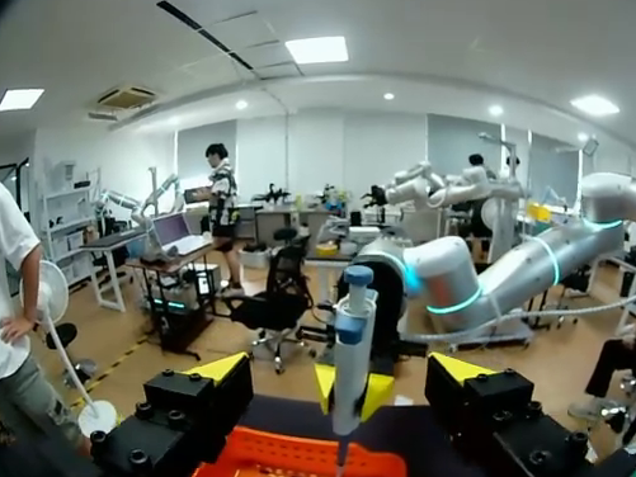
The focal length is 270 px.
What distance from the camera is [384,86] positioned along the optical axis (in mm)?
3272

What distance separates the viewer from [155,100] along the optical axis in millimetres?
3197

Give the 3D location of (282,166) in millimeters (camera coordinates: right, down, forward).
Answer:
(-689, -1380, 5036)

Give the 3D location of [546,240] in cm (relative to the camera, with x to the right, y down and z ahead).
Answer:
(40.6, -0.5, 35.4)

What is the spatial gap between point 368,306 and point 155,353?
7.226 ft

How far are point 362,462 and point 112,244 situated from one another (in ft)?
9.73

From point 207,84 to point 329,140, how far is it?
2434 mm

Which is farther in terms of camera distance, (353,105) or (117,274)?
(353,105)

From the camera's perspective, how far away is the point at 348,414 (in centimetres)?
17.7

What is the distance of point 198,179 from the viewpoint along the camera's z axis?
5365 millimetres

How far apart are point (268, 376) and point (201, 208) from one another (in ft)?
13.35

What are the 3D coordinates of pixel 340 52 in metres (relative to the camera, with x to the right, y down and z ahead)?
(0.203, -2.000, 2.379)

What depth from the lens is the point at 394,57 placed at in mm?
2492

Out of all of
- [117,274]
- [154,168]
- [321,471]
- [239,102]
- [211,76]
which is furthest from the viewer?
[239,102]

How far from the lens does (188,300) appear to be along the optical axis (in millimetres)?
2253

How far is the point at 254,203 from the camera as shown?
426.4 cm

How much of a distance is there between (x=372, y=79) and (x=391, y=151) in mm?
1830

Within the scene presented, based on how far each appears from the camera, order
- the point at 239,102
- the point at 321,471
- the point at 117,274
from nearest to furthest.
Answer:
the point at 321,471
the point at 117,274
the point at 239,102

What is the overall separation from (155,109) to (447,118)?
5.14 m

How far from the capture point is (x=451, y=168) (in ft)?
14.80

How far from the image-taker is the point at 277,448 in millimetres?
322

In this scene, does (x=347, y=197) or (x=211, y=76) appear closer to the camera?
(x=211, y=76)
